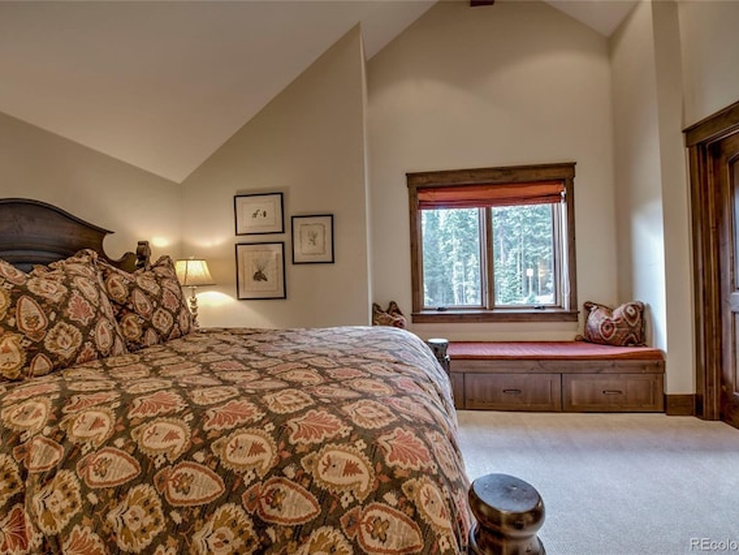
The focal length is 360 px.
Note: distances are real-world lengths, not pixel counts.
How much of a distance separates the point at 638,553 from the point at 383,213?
10.2 feet

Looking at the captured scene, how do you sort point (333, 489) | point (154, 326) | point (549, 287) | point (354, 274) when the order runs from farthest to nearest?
point (549, 287) → point (354, 274) → point (154, 326) → point (333, 489)

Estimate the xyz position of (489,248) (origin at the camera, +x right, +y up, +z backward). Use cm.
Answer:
(125, 31, -382)

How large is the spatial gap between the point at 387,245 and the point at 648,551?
291cm

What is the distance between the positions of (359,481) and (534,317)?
135 inches

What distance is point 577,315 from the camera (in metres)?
3.65

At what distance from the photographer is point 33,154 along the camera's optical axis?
198 cm

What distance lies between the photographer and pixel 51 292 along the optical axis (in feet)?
4.27

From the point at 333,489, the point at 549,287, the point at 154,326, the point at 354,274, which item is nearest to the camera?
the point at 333,489

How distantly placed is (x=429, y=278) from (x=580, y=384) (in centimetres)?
164

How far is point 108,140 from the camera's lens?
96.9 inches

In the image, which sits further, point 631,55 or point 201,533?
point 631,55

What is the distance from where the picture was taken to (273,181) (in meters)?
3.21

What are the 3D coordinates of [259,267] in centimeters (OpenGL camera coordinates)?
(-99, 9, -322)

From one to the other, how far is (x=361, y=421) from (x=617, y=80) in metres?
4.18

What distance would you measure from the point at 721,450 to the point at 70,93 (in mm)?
4498

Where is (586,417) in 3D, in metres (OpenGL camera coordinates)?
(1.69, -1.09, -2.89)

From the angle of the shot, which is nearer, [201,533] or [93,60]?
[201,533]

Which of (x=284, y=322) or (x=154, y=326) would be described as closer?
(x=154, y=326)

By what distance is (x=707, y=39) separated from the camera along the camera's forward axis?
2.64 m

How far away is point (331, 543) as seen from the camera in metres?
0.64

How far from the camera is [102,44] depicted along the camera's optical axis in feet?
6.65

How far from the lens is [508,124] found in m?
3.71
